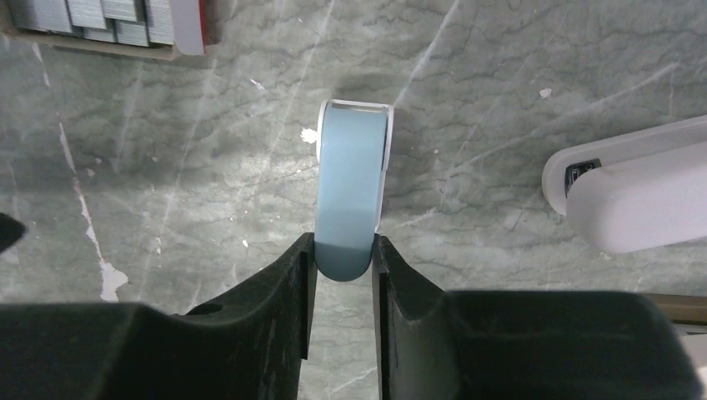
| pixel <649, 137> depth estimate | 14.0 cm |
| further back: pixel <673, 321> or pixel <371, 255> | Pixel <673, 321> |
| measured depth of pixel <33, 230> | 19.4 cm |
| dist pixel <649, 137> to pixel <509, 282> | 8.8 cm |
